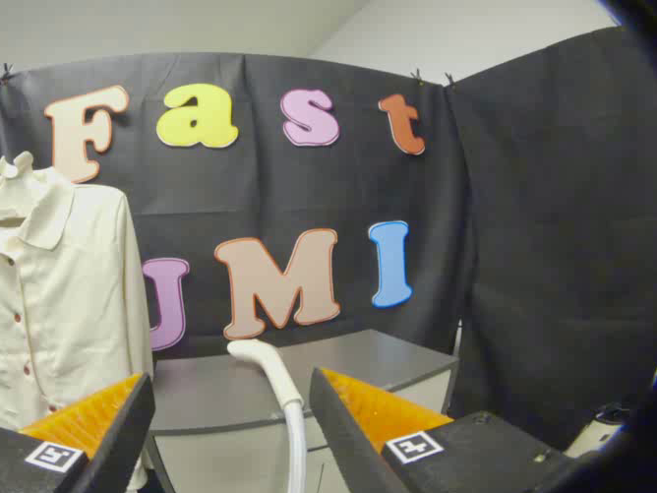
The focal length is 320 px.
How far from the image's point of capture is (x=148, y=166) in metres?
0.71

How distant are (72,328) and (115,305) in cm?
8.0

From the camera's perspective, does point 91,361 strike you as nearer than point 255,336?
Yes

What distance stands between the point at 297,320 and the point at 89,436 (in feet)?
2.69

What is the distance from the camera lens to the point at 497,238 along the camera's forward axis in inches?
40.86

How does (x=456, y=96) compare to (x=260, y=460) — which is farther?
(x=456, y=96)

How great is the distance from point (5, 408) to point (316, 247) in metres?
0.87

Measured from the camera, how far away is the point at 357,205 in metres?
0.96

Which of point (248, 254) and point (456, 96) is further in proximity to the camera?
point (456, 96)

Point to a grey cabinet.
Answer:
[357,361]

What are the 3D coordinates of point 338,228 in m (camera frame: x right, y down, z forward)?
(0.031, -0.058, 0.931)

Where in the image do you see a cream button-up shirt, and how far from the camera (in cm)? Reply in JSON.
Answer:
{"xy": [36, 302], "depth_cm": 29.9}

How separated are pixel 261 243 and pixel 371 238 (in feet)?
1.13

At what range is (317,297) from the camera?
2.935ft

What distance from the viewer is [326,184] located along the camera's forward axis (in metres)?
0.92

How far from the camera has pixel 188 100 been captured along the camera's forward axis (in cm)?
76.6

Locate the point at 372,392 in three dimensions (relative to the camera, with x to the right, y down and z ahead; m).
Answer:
(0.024, 0.072, 0.125)

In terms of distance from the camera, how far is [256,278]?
823 millimetres

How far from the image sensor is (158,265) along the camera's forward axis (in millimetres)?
723
